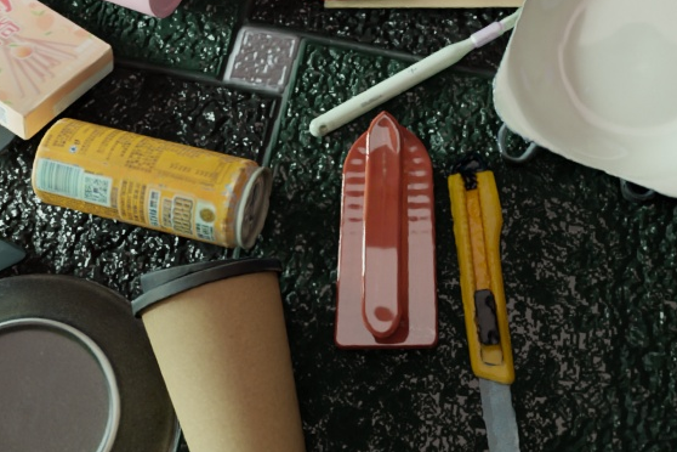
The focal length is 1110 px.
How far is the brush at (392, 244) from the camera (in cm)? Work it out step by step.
Edge pixels: (386, 111), (386, 348)
Physical size across the line of sight ≈ 14.9 cm
Size in pixels = 348 - 111 = 237 px
Distance = focal length · physical size / size in pixels = 1110 · 14.9 / 237 = 69.8 cm
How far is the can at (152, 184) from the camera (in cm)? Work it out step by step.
Edge pixels: (35, 154), (268, 208)
Physical size across the line of sight ≈ 15.6 cm
Size in pixels = √((268 - 35)² + (208 - 154)²) = 239 px
Distance = focal length · physical size / size in pixels = 1110 · 15.6 / 239 = 72.5 cm
